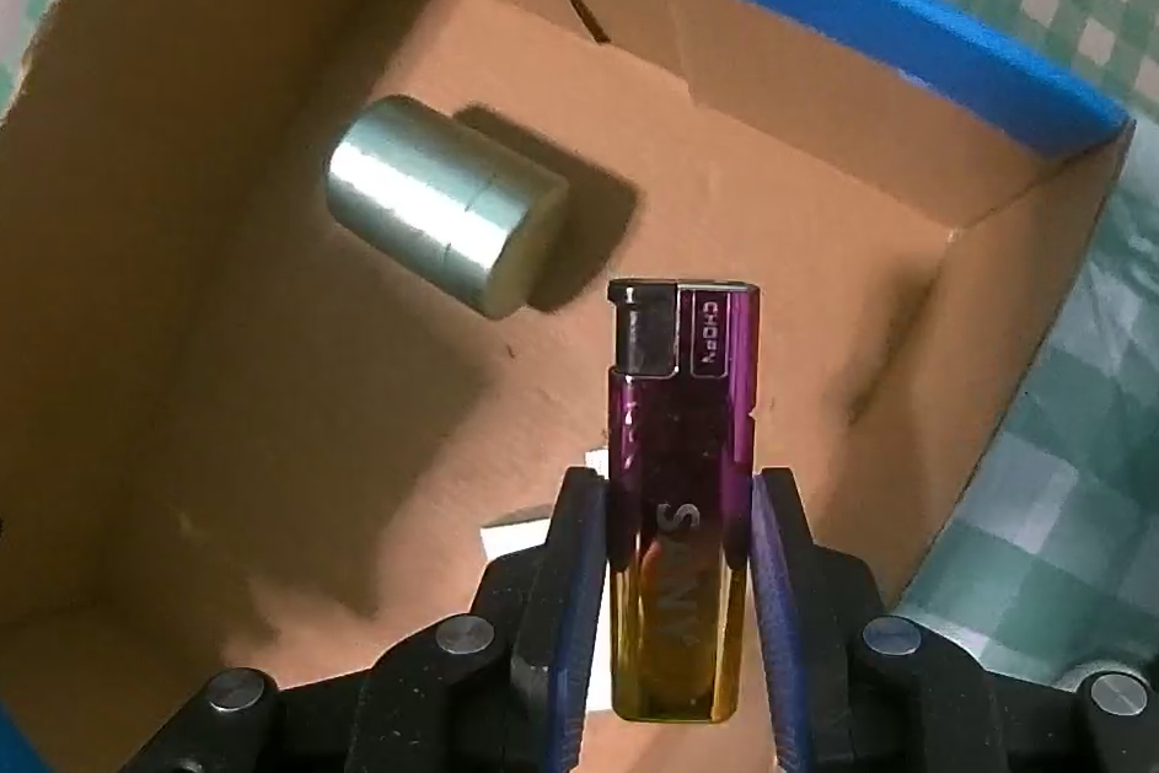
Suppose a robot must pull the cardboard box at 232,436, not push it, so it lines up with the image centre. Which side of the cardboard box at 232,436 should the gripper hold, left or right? right
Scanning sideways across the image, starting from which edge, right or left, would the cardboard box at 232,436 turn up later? right
